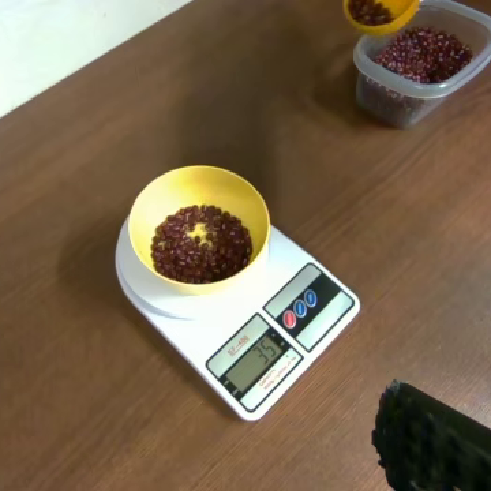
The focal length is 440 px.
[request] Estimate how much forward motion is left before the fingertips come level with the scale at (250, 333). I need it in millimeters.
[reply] roughly 246 millimeters
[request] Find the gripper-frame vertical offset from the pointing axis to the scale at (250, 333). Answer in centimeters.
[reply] down 17 centimeters
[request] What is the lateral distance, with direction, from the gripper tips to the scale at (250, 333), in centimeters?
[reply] right 6 centimeters
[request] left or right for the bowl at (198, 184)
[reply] right
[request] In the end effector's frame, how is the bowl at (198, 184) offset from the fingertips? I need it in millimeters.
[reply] right 17 millimeters, down 60 millimeters and forward 330 millimeters
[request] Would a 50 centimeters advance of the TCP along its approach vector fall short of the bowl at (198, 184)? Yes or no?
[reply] no
